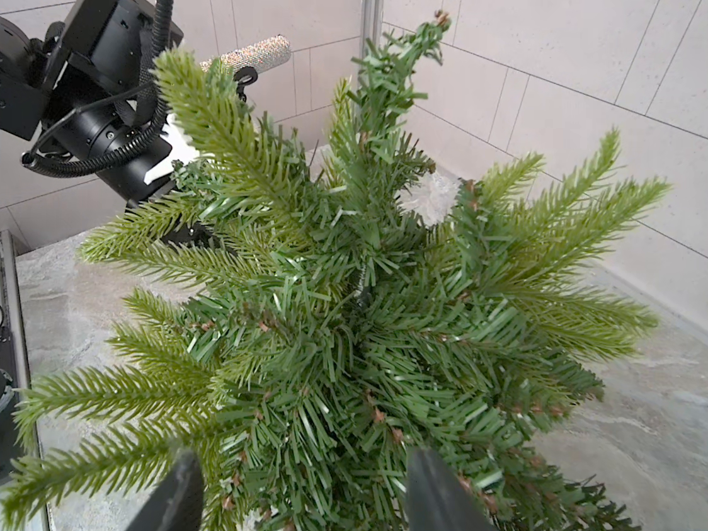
Measured sideways from the fingers, the position of the foliage seen at column 371, row 334 is 1.2 in to the right.
Along the tool axis, the foliage seen at column 371, row 334 sits beyond the tool tip by 3.9 in.
